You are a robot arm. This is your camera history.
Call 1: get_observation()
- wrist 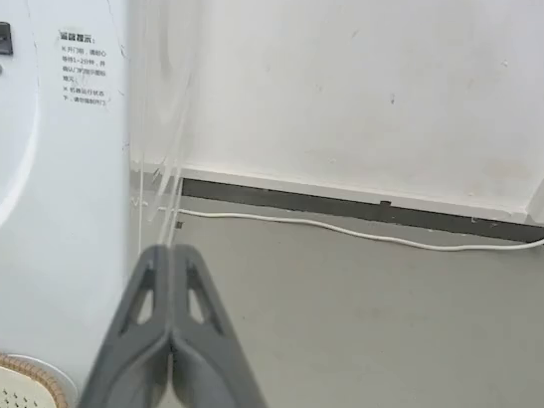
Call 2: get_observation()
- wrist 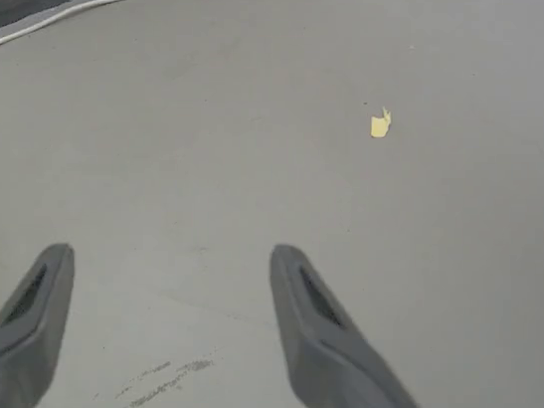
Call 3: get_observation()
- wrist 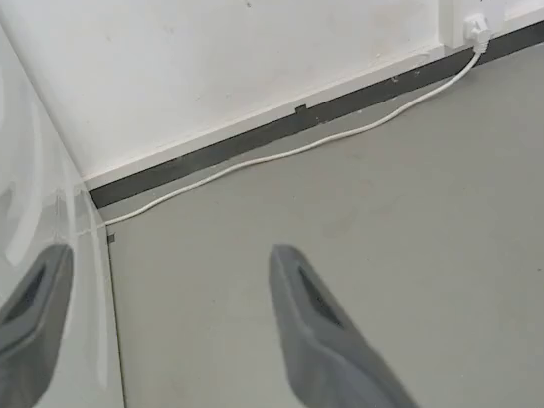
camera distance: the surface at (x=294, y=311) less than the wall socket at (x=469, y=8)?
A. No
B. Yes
B
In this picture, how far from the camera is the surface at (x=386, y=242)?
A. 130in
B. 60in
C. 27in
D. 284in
C
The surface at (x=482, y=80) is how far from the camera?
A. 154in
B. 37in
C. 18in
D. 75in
B
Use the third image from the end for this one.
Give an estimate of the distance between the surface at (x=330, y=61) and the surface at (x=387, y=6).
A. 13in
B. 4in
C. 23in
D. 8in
B
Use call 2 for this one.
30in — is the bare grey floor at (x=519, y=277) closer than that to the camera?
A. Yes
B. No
A
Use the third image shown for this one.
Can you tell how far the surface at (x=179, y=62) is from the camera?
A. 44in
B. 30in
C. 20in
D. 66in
B
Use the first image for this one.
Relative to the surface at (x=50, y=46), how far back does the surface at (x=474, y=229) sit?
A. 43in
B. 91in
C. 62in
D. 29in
D
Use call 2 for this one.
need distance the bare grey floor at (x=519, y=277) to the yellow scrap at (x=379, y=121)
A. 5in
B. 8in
B
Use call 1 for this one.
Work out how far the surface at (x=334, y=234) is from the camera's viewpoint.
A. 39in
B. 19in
A
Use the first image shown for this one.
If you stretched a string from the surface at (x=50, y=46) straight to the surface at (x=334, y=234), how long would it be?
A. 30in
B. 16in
A
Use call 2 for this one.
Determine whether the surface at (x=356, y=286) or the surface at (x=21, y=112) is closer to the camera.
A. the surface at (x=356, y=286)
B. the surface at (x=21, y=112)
A
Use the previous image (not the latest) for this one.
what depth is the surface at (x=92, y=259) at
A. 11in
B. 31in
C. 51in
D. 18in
D
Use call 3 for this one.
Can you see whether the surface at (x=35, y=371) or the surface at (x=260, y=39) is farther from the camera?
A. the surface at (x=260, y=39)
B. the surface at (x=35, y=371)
A
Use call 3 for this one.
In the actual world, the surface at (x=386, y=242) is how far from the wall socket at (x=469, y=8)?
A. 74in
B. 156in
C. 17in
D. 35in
C
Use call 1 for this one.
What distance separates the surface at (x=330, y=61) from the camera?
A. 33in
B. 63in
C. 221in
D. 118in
A
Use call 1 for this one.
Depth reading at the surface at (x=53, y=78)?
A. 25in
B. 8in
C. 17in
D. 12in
D
